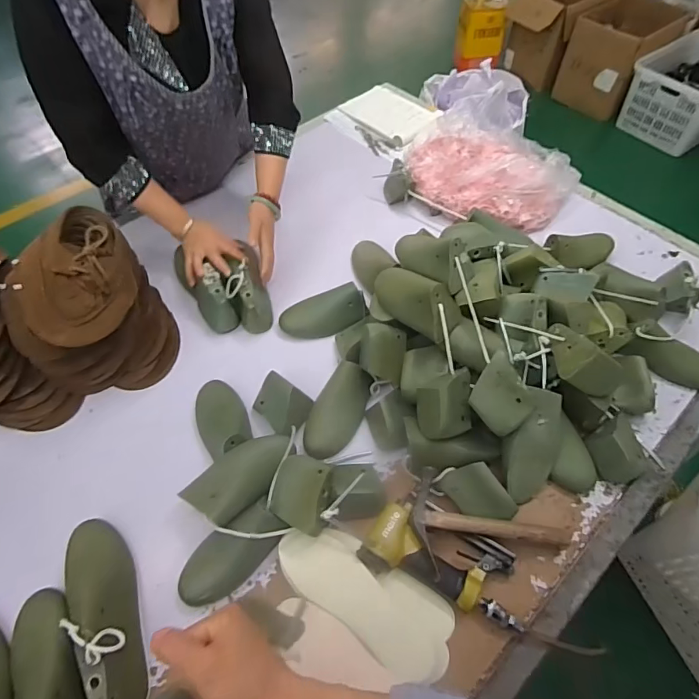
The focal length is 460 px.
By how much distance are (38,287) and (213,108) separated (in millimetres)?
457

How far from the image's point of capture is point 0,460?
0.764 metres

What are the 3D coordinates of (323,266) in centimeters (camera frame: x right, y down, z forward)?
(-6.6, -20.8, 115.8)

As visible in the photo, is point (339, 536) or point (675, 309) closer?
point (339, 536)

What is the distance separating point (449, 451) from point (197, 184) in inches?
32.72

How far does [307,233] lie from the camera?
3.779 ft

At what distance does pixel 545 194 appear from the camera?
1.021 m

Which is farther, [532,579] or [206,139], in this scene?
[206,139]

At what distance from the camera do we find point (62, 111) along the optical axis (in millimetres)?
796

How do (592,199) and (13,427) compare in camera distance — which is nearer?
(13,427)

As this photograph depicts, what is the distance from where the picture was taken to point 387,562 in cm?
63.9

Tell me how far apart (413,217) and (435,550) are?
2.456 ft

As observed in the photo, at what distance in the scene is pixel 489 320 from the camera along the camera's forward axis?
31.03 inches

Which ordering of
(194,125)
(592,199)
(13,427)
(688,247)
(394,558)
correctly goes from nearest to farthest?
1. (394,558)
2. (13,427)
3. (194,125)
4. (688,247)
5. (592,199)

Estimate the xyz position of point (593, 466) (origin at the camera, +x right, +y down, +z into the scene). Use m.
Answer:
(0.386, 0.185, 0.728)

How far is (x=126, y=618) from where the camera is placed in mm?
605

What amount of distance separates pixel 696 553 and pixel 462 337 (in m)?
0.713

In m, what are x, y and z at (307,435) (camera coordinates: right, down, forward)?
(-0.070, 0.144, 0.776)

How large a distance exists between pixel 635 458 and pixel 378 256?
58.8 cm

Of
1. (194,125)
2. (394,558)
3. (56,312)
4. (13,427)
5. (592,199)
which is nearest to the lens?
(394,558)

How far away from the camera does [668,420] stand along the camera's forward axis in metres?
0.790

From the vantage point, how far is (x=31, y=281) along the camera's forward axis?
0.701 m

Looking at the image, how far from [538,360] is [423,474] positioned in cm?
25.6
